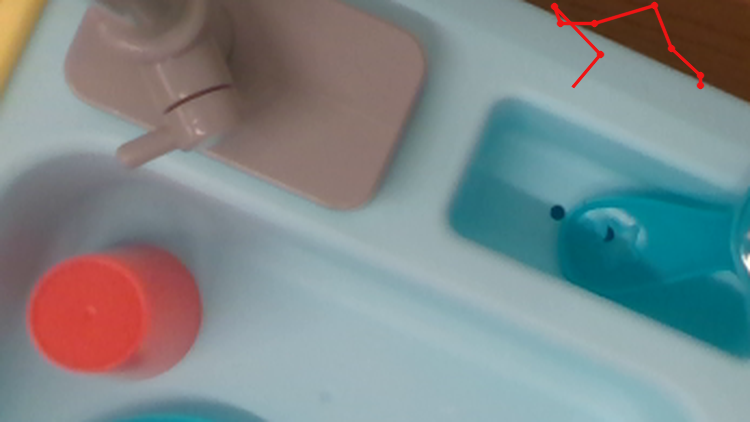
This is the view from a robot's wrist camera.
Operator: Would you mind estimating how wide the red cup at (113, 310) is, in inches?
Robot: 1.2 inches
